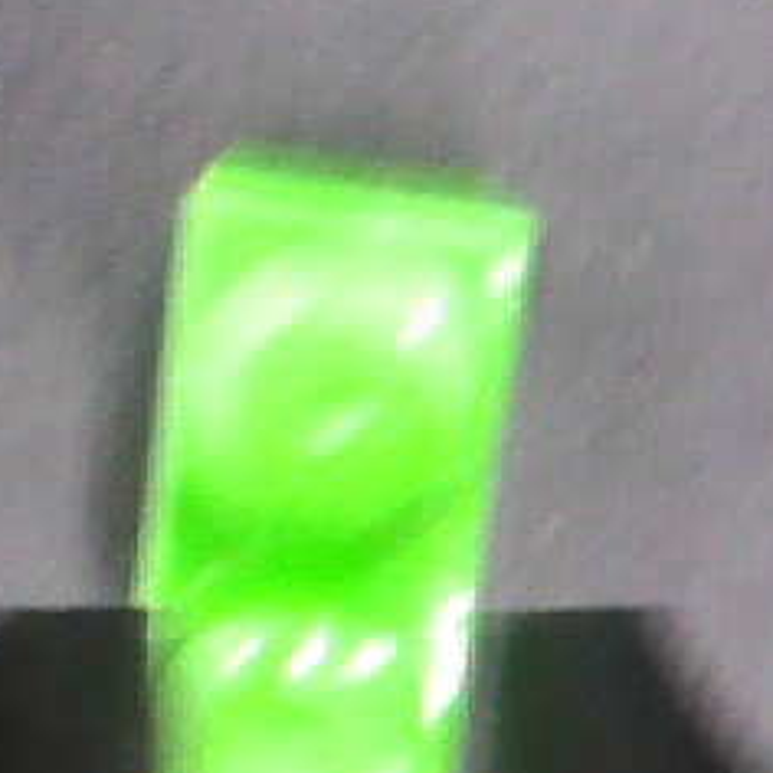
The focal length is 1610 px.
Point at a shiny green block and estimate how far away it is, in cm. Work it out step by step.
Position in the image: (348, 299)
Edge pixels: (148, 514), (482, 562)
Apparent size = sqrt((482 - 148)**2 + (562 - 514)**2) = 337 px
True size ~ 3.1 cm
Distance from the camera = focal length * true size / apparent size = 1610 * 3.1 / 337 = 14.8 cm
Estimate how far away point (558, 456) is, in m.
0.173
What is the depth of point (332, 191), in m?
0.152
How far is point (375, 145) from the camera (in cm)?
17.0
